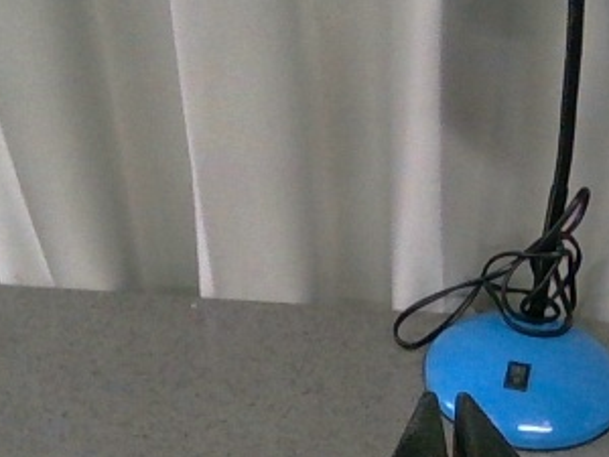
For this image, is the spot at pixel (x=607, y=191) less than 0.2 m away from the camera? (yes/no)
No.
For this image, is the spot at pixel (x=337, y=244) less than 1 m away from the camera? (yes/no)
Yes.
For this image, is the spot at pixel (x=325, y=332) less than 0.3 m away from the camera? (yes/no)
No.
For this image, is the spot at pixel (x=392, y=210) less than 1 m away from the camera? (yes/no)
Yes.
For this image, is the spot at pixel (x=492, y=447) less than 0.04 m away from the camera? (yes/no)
No.
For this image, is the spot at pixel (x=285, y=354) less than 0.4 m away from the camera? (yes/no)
No.
